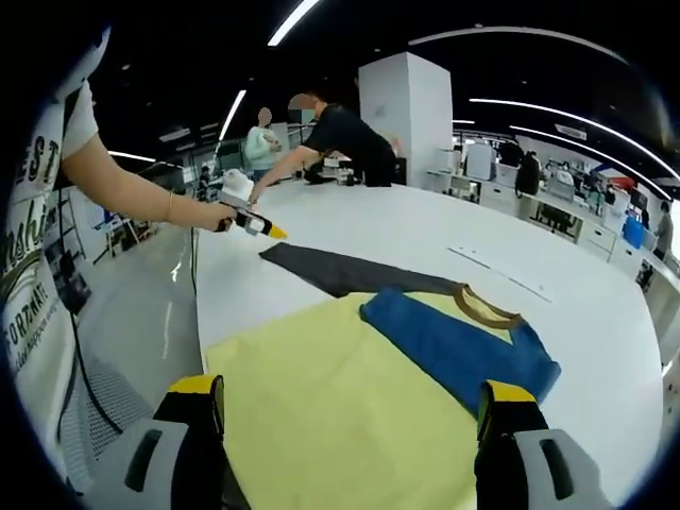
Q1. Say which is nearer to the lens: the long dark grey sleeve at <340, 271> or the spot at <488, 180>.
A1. long dark grey sleeve at <340, 271>

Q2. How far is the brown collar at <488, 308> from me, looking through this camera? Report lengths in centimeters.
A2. 32.7

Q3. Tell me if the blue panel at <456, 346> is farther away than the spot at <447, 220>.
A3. No

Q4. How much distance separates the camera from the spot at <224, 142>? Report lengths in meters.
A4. 4.588

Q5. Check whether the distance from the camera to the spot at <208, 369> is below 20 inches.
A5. Yes

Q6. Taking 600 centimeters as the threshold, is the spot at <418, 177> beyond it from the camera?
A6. No

